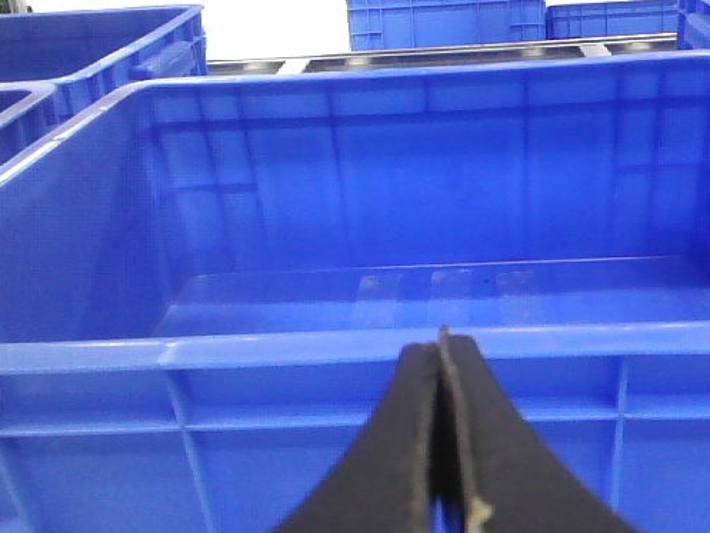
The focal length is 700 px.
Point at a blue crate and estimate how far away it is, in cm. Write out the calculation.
Pixel: (497, 13)
Endpoints: (349, 23), (544, 12)
Apparent span = sqrt((544 - 349)^2 + (23 - 12)^2) = 195 px
Actual span ≈ 41.6 cm
Depth = focal length * actual span / apparent span = 700 * 41.6 / 195 = 149.3 cm
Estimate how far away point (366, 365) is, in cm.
21.2
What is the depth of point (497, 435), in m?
0.083
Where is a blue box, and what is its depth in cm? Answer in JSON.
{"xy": [622, 17], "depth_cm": 179.4}
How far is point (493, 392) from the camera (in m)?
0.094
